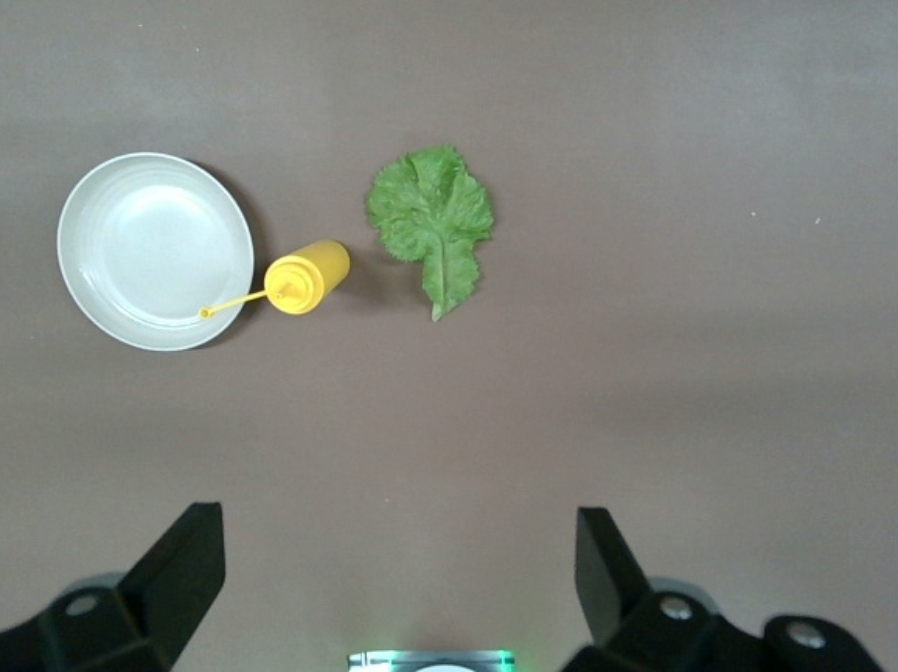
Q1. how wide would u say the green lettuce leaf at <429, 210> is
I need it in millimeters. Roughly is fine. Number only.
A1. 108

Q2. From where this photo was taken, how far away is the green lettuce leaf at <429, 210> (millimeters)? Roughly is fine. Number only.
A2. 588

